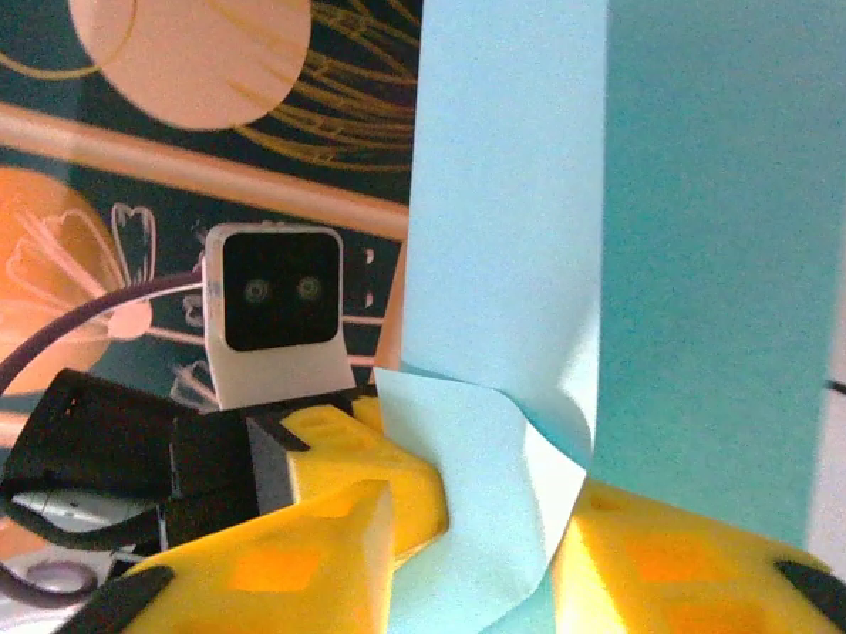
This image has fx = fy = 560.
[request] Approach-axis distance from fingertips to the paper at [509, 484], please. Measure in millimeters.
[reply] 11
